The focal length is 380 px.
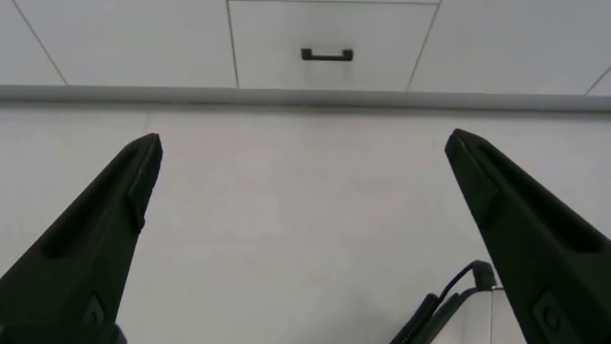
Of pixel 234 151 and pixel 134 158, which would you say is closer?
pixel 134 158

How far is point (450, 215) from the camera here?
2.516 ft

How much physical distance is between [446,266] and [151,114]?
2.315 ft

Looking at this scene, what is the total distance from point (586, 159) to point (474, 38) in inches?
17.34

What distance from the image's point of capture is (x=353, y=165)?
2.680ft

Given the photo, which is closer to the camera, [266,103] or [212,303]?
[212,303]

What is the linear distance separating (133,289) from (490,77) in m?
0.783

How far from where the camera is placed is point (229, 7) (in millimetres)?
628

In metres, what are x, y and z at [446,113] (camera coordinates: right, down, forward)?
(0.338, -0.141, 0.922)

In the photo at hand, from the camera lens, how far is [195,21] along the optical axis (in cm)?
64.8

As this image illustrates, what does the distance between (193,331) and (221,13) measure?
53.8 centimetres

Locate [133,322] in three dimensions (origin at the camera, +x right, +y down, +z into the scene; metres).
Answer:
(-0.283, 0.247, 0.591)

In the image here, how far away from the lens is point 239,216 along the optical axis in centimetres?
71.9

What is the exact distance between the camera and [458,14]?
65.0 cm

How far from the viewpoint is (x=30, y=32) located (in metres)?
0.659

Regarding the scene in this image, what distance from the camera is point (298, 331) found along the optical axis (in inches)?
23.86

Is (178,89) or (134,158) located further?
(178,89)

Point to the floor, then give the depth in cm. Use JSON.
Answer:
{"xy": [281, 242], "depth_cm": 69.5}
